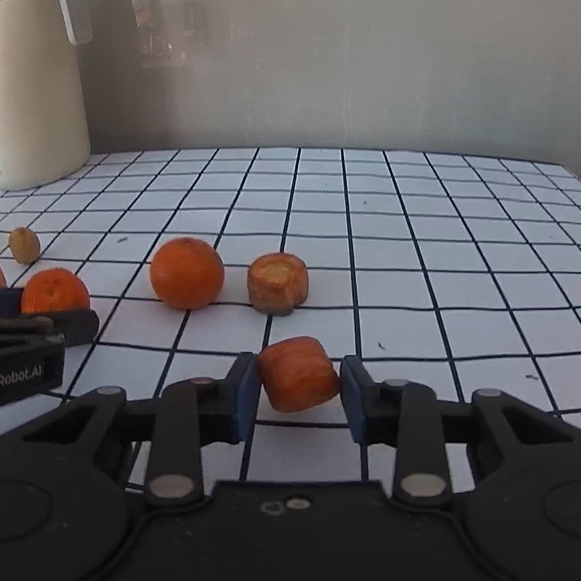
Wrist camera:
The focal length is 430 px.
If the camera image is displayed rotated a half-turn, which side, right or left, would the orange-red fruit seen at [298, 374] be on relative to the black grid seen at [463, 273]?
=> Right
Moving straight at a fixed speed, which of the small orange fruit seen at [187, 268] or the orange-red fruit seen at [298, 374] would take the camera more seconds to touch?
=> The small orange fruit
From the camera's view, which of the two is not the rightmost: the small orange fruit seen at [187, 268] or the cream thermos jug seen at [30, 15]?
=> The cream thermos jug
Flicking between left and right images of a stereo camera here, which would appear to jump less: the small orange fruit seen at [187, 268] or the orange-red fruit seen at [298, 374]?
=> The small orange fruit
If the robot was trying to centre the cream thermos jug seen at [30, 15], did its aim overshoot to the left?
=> No
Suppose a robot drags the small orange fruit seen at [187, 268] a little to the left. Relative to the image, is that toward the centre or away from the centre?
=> Away from the centre
